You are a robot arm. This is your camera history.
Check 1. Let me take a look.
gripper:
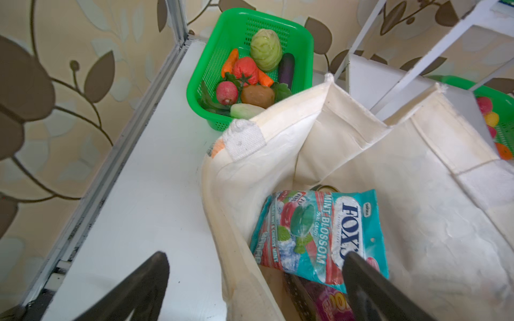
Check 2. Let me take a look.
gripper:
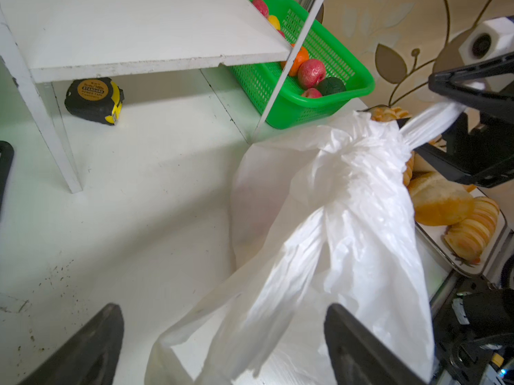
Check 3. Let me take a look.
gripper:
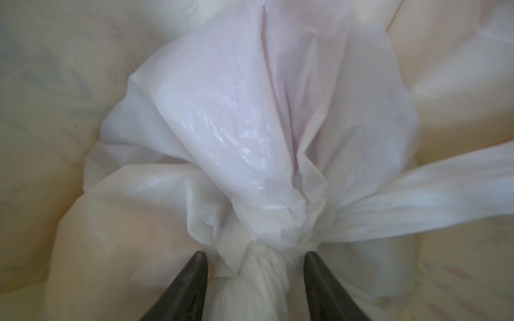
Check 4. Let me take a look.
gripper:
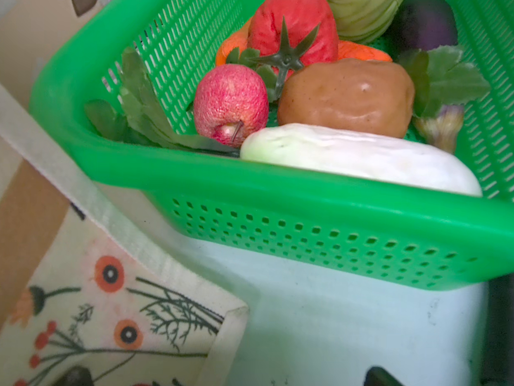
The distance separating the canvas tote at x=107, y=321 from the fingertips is 5.4 centimetres.
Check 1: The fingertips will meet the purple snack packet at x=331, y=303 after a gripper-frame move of 8.6 centimetres to the right, 13.9 centimetres down and 5.1 centimetres forward.
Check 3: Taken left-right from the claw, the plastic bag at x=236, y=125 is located 0.7 centimetres to the left.
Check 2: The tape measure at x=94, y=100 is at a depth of 33.5 centimetres.
